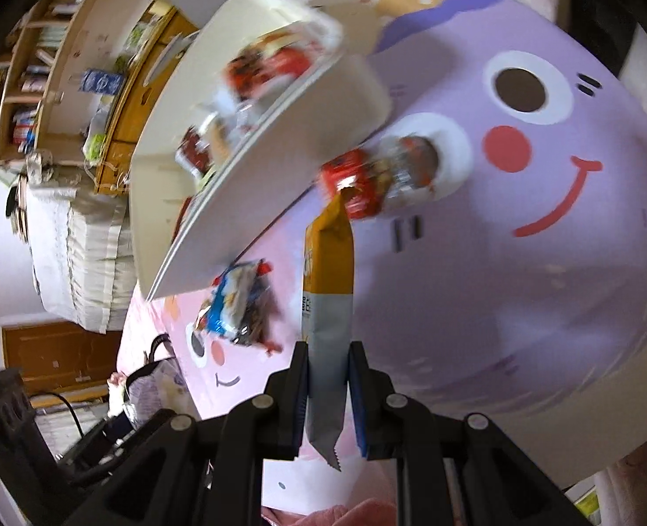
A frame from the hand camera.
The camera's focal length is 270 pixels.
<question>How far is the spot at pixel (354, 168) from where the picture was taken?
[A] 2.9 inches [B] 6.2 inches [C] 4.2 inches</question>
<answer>B</answer>
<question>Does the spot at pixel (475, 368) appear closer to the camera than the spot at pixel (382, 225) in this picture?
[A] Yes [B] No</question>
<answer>A</answer>
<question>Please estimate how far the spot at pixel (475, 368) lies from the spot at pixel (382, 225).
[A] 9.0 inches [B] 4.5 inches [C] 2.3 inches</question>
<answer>B</answer>
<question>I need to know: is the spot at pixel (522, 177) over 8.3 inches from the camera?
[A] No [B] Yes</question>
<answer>A</answer>
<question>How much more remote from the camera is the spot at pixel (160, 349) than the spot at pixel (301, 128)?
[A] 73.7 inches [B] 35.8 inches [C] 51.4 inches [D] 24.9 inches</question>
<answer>D</answer>
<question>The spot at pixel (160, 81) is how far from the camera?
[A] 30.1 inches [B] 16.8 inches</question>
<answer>A</answer>
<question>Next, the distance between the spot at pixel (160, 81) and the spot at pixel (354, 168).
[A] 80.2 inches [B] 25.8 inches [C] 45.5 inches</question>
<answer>C</answer>
